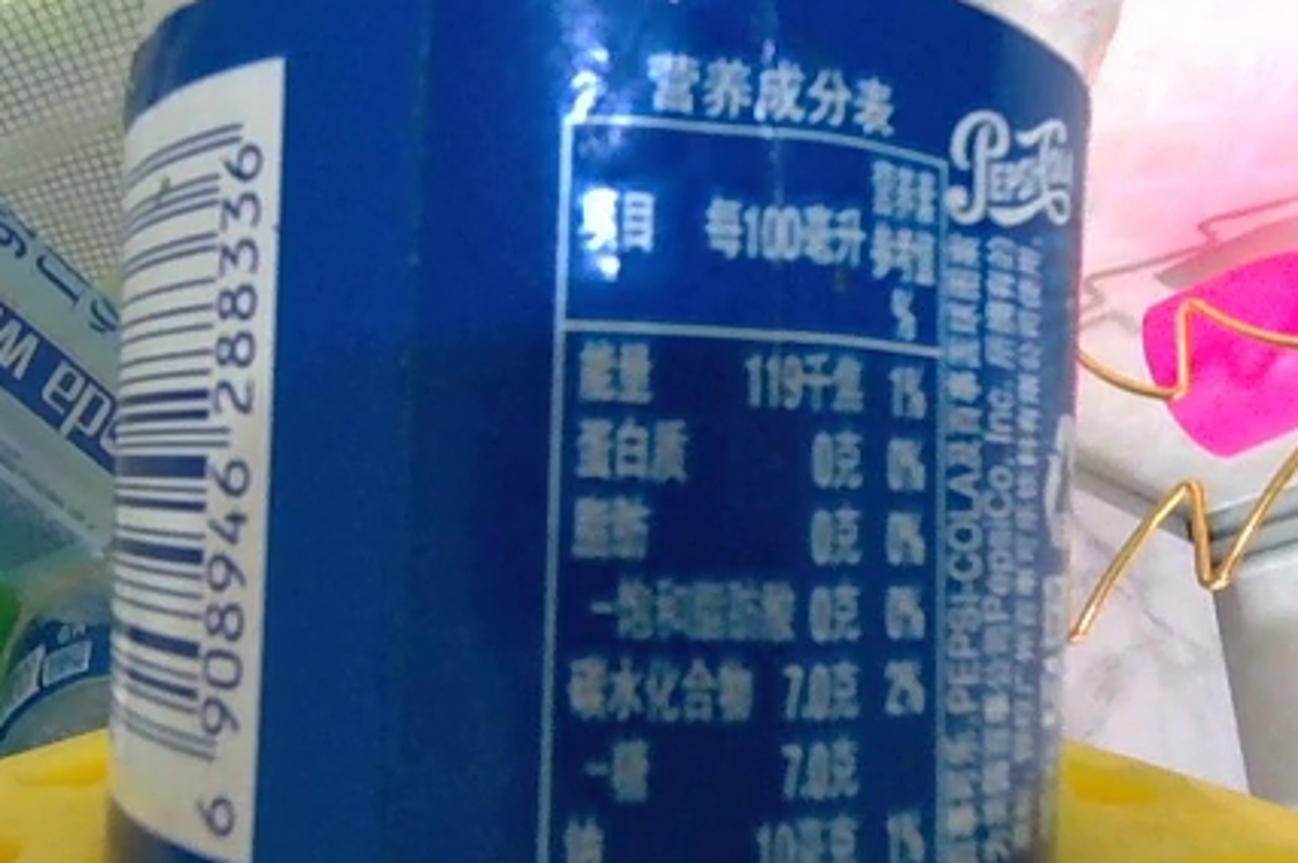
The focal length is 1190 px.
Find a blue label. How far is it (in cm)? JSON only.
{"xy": [649, 691], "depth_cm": 5.5}
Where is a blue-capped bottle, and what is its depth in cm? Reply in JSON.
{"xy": [621, 53], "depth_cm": 5.6}
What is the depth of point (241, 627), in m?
0.060
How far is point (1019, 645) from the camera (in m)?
0.066
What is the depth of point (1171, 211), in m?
0.555
